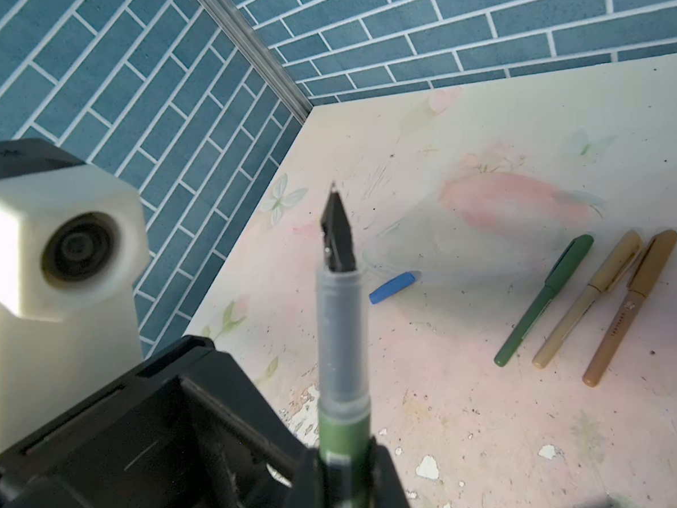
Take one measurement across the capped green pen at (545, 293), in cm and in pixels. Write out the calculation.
Physical size: about 14.0 cm
Opposite edges: (495, 363), (588, 235)
Size in the image = sqrt((588 - 495)^2 + (363 - 235)^2) = 158 px
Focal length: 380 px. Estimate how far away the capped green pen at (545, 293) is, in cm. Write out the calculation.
Distance = focal length * physical size / size in the image = 380 * 14.0 / 158 = 33.7 cm
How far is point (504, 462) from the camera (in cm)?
31.4
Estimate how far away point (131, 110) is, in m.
0.62
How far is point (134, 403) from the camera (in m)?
0.12
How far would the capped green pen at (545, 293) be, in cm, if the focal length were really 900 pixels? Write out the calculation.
Distance = focal length * physical size / size in the image = 900 * 14.0 / 158 = 79.7 cm
